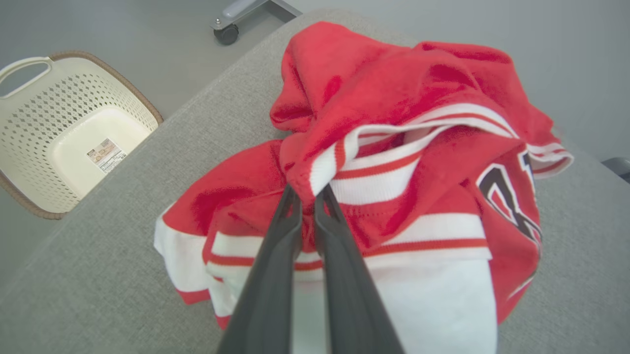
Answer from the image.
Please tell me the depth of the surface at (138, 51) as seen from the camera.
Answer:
0.685 meters.
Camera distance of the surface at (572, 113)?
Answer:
0.422 meters.
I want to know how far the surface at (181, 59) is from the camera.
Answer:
0.684 meters.
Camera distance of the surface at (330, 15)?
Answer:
0.283 meters.
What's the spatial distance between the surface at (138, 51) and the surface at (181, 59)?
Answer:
0.132 meters.
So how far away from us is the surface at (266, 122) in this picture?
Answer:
0.202 meters.
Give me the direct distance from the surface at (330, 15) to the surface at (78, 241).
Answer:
0.321 meters.
